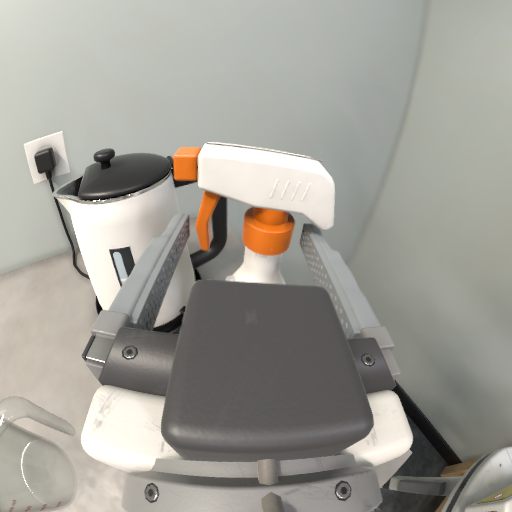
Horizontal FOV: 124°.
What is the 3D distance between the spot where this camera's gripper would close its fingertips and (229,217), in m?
0.45

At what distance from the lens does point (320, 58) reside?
0.41 m

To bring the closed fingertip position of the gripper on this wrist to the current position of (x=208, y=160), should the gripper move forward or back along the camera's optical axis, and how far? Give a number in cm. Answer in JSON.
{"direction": "back", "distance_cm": 5.7}

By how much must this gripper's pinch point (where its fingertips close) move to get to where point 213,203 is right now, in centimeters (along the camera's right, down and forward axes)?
(-1.7, -1.1, -3.5)

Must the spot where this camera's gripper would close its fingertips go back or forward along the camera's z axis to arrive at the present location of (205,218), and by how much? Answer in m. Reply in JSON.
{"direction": "back", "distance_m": 0.028}

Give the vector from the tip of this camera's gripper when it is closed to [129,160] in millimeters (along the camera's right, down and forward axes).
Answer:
(-131, -85, 50)

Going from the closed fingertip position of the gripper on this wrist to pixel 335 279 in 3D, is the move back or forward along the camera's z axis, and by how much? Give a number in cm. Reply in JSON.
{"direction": "back", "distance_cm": 5.6}

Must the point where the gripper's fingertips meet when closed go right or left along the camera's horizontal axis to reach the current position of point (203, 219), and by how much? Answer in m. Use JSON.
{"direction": "left", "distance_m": 0.025}

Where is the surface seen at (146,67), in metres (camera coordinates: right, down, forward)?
(-0.187, -0.322, 0.281)

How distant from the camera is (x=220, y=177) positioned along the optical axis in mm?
117

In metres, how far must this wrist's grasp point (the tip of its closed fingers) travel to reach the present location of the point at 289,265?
0.75

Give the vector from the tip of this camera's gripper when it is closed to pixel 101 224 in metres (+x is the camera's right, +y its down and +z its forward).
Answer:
(-0.137, -0.010, 0.019)

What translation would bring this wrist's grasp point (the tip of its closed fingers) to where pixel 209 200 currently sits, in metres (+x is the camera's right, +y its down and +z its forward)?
(-0.020, -0.012, -0.036)

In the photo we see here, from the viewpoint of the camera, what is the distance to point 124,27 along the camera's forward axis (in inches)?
8.21

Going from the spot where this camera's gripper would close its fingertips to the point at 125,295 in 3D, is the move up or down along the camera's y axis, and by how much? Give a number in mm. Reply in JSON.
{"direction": "down", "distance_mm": 35}

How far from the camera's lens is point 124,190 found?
0.18 metres

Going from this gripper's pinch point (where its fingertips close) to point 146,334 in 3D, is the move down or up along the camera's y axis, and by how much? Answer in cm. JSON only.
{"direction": "down", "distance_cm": 4.2}

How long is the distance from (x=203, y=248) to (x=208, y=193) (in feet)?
0.14
